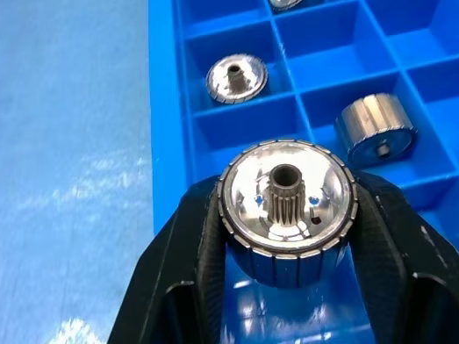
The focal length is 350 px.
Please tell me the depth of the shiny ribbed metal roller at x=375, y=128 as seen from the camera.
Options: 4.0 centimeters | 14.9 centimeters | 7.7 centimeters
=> 14.9 centimeters
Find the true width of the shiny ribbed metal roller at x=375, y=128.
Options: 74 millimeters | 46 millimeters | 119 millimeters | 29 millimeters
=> 29 millimeters
